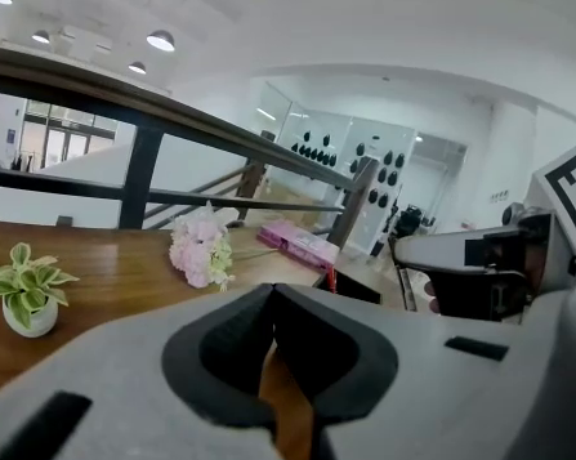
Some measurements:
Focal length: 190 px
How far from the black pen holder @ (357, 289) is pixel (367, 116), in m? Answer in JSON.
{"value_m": 4.039}

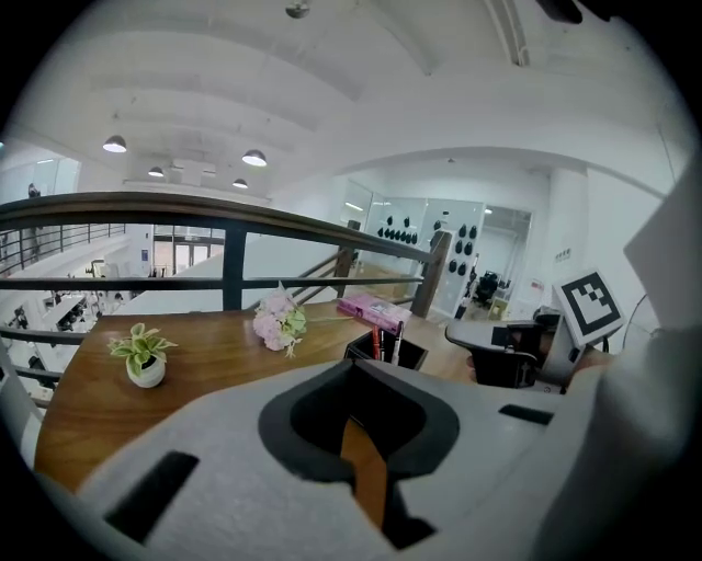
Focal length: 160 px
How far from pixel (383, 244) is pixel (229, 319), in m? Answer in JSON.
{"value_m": 0.709}

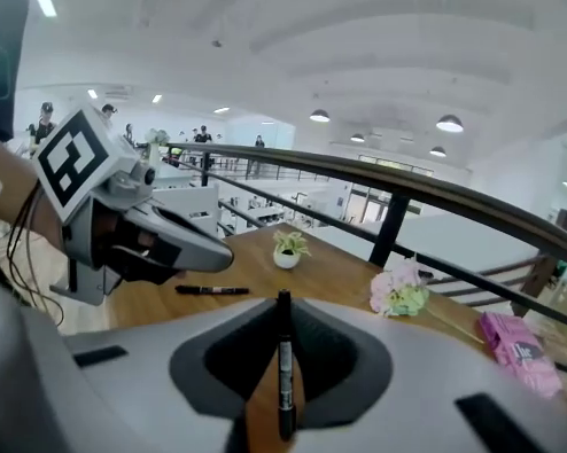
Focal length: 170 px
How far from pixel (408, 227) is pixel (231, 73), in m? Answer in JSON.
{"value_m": 4.595}

